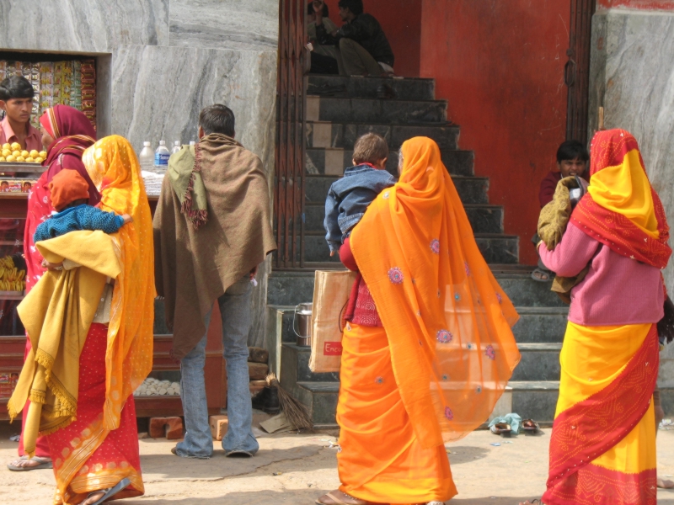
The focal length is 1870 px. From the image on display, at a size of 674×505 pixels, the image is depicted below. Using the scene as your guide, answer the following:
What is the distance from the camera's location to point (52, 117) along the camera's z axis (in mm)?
10406

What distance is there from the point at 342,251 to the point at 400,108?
1053 centimetres

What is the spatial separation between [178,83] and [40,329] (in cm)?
520

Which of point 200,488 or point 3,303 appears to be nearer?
point 200,488

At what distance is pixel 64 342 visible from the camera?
28.3 feet

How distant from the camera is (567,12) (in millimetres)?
16172

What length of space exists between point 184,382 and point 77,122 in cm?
169

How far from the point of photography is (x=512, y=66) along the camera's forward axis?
714 inches

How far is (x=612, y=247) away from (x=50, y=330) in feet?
8.52

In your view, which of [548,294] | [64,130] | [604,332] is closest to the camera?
[604,332]

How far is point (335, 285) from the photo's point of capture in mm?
9641

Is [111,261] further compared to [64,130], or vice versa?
[64,130]

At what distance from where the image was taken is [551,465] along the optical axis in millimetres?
8867

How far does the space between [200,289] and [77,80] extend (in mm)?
3934

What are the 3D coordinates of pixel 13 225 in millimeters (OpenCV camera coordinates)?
(-2019, -171, 11695)

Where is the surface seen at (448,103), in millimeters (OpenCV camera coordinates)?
(1213, -1626, 20344)

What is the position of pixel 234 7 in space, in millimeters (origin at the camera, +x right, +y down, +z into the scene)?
(-747, -1786, 13656)

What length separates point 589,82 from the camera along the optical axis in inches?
602

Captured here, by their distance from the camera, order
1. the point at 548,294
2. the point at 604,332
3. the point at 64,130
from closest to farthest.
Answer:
the point at 604,332 → the point at 64,130 → the point at 548,294

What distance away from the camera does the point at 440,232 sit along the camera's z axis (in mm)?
9102

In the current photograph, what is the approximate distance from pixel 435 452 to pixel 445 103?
11.8 m

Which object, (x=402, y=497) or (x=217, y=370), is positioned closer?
(x=402, y=497)

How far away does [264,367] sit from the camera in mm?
13875
